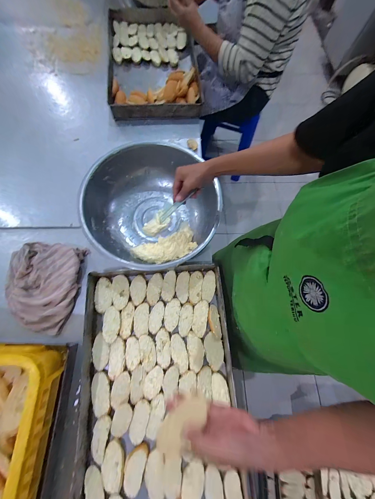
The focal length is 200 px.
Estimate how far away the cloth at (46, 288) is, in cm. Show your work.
Edge pixels: (55, 243), (35, 332)
True size: about 25.8 cm
Size in the image = sqrt((55 - 35)^2 + (332 - 243)^2) = 91 px
Distance from the camera = focal length * true size / size in the image = 200 * 25.8 / 91 = 56.7 cm
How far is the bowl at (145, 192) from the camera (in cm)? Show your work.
Edge pixels: (78, 206), (222, 206)
True size: about 42.6 cm
Size in the image = 222 - 78 = 144 px
Distance from the camera = focal length * true size / size in the image = 200 * 42.6 / 144 = 59.2 cm
